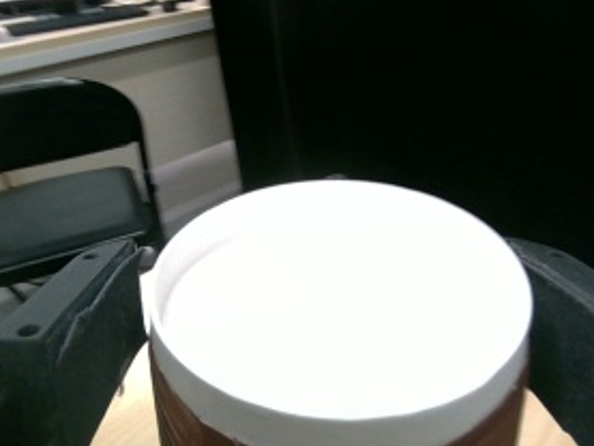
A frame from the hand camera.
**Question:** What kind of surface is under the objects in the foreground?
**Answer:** They are above a light, wood-coloured surface.

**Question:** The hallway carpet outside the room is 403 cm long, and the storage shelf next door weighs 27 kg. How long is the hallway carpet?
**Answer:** 403 cm

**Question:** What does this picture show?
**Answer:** A close-up of a round container with a white lid or rim between two dark gripper fingers, with a black folding chair and a desk in the background.

**Question:** Compute the depth of the point at column 164, row 20 in camera coordinates. Measure in centimetres. Leave out the unit.
**Answer:** 145.9

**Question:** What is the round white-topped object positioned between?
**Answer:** Two dark gripper fingers

